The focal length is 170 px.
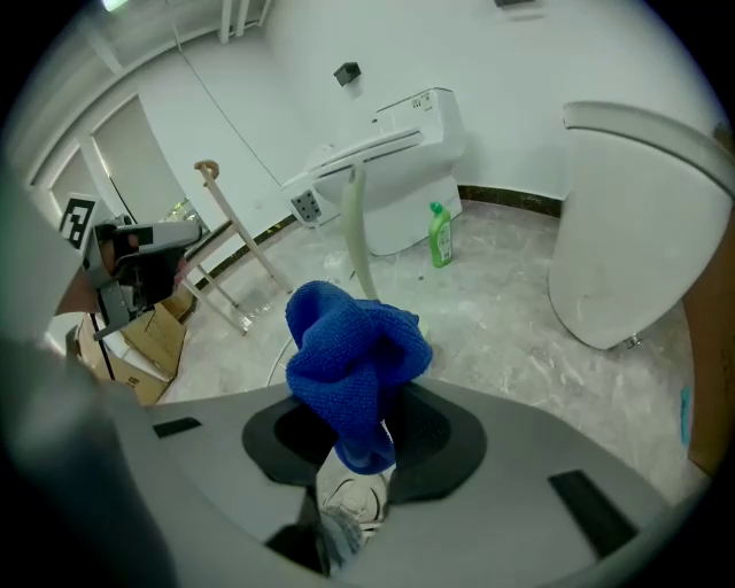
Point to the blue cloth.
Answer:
(350,350)

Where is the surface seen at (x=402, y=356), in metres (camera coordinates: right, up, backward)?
(0.015, -0.030, -0.079)

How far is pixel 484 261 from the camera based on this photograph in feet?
1.86

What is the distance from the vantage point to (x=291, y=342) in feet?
1.95

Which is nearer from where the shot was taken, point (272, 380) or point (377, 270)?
point (272, 380)

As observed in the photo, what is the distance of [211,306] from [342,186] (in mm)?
704

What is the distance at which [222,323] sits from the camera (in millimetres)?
863

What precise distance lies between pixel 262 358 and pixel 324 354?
68.7 centimetres

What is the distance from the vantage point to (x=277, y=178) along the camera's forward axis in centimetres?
164.6

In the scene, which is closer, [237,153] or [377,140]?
[377,140]

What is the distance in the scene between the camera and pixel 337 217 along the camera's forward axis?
1471 mm

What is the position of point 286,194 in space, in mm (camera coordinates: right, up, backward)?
(-672, 788, -1219)

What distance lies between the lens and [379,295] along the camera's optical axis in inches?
24.37

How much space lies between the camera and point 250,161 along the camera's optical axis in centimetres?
140.2

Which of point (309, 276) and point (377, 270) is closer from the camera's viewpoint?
point (377, 270)

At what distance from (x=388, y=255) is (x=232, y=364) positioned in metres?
0.84

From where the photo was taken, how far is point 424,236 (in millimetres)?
774

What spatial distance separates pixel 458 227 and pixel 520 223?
0.31 m
